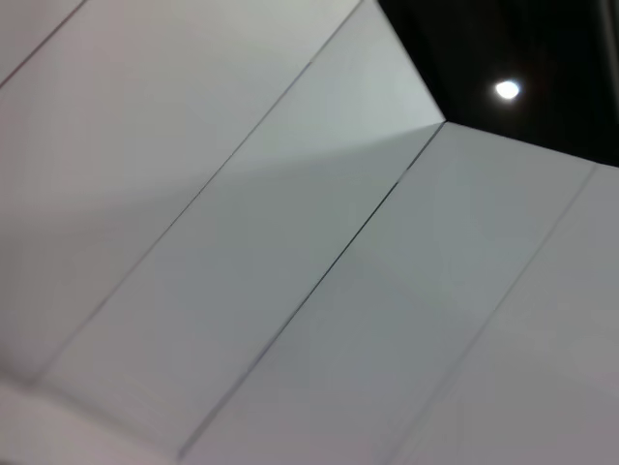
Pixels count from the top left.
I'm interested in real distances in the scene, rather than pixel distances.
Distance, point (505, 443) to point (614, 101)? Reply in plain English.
About 224.5 centimetres.
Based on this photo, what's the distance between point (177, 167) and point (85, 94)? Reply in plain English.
Roughly 20.7 centimetres in a straight line.
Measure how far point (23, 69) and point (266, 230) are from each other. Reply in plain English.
Just about 55.1 centimetres.
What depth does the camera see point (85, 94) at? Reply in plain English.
It's 96.1 centimetres away.
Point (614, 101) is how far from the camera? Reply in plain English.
Depth: 272.0 centimetres.
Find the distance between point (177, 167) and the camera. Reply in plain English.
The depth is 109.8 centimetres.
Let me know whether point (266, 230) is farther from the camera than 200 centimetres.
No
